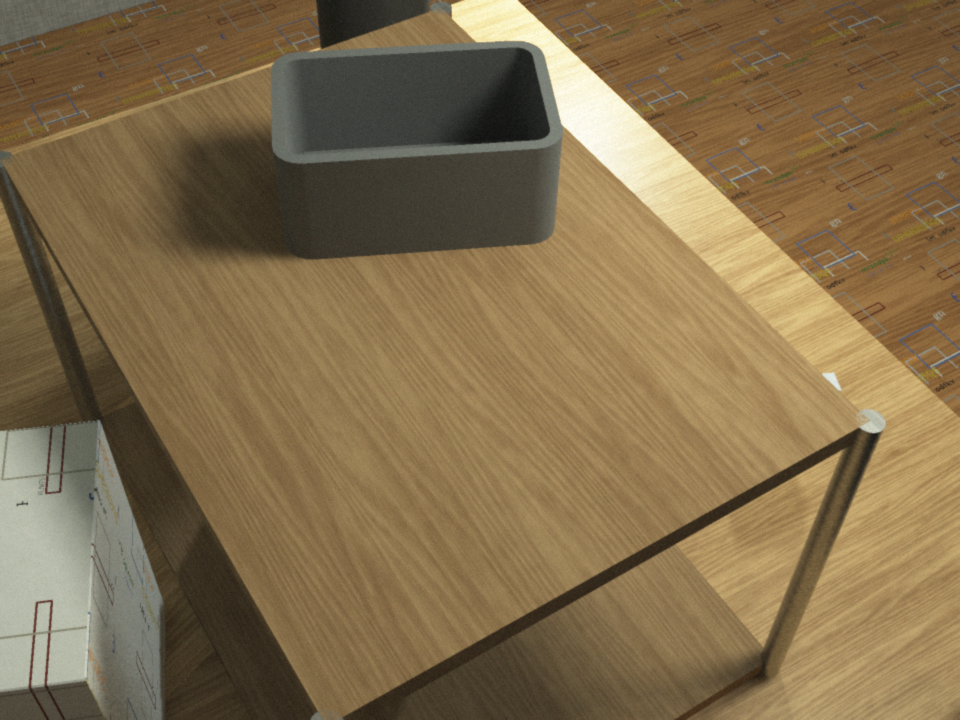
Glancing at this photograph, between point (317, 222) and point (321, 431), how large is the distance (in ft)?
0.401

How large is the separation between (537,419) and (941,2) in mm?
2218

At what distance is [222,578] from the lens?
2.761 ft

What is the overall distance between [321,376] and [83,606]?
161 mm

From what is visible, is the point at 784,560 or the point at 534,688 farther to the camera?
the point at 784,560

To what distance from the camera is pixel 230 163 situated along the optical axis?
0.737 m

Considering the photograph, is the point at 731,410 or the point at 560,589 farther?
the point at 731,410

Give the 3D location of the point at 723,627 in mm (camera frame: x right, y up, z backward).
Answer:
(161, -177, -824)

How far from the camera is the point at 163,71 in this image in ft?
7.589

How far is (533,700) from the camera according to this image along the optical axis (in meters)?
0.788

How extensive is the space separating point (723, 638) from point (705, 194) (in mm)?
452

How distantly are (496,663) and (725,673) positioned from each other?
0.147m

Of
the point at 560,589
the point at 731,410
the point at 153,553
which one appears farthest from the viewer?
the point at 153,553

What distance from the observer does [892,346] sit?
6.235 ft

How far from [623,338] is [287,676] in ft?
1.063

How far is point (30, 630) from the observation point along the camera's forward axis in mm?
599

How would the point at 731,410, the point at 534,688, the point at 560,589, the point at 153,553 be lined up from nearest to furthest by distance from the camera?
the point at 560,589, the point at 731,410, the point at 534,688, the point at 153,553

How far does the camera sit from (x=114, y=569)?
0.679 m

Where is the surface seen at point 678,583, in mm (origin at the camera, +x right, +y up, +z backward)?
(134, -151, -845)

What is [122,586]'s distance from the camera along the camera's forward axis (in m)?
0.697

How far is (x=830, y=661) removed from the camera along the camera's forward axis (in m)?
0.825

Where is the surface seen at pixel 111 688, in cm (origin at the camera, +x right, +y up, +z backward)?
(-18.8, -16.8, -63.8)
